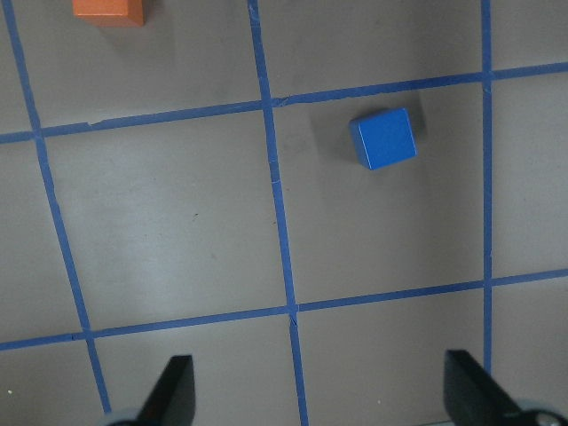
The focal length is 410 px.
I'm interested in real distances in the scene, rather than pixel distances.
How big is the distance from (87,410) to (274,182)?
0.376m

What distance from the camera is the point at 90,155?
1.455 feet

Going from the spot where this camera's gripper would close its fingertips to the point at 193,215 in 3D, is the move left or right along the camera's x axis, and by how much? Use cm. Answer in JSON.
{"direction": "left", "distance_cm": 11.9}

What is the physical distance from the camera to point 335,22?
1.387 ft

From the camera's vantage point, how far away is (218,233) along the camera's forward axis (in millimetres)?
469

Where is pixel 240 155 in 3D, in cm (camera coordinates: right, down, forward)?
(-5.4, -6.0, 45.0)

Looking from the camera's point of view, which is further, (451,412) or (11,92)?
(11,92)

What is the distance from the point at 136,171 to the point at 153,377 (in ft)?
0.844

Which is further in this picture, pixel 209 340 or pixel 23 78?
pixel 209 340

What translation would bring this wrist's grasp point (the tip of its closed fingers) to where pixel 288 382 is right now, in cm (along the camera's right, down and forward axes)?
(-1.1, 15.8, 35.9)

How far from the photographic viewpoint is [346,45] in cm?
42.8

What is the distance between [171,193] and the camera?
1.498 ft

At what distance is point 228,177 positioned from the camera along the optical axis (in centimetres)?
45.5

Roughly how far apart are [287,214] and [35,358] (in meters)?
0.354

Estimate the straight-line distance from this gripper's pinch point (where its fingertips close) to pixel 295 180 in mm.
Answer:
313

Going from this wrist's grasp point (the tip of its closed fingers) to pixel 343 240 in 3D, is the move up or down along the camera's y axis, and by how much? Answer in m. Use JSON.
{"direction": "up", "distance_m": 0.025}

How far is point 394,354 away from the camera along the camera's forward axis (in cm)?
51.5

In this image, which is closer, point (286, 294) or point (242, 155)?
point (242, 155)

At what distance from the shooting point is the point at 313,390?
1.714ft

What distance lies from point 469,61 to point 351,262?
25.5cm

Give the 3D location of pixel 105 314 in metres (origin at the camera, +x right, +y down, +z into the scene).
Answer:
(-0.219, 0.124, 0.486)

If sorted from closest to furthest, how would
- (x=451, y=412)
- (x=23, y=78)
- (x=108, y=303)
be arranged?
(x=451, y=412), (x=23, y=78), (x=108, y=303)

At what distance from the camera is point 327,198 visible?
46.5 cm

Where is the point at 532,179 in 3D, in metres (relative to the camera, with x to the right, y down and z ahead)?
(0.279, -0.035, 0.470)

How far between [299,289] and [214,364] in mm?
143

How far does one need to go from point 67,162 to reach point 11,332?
8.73 inches

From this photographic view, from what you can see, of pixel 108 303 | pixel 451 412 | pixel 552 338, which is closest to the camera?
pixel 451 412
